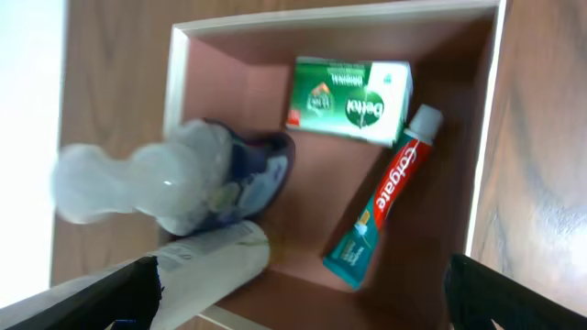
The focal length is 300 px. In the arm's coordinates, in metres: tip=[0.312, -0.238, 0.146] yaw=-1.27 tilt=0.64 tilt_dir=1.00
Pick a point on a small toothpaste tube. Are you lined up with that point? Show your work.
Small toothpaste tube: at (347, 260)
Where the gripper would land if lowered vertically: (375, 215)
Offset right in the image ≈ -0.019 m
Offset up in the image ≈ -0.033 m
Image right, in the arm's axes = (cos(yaw), sin(yaw)) = (cos(-1.27), sin(-1.27)) = (0.296, -0.955)
Image up, in the arm's axes = (-sin(yaw), cos(yaw)) = (0.955, 0.296)
Move = offset right × image right + offset up × image up = -0.019 × (0.296, -0.955) + (-0.033) × (0.955, 0.296) = (-0.037, 0.008) m
Goal = tip + move = (0.312, -0.238) + (-0.037, 0.008) = (0.275, -0.230) m
Distance to move = √((-0.037)² + 0.008²) = 0.038 m
Lined up (within 0.02 m)? 0.038 ≥ 0.02, so no
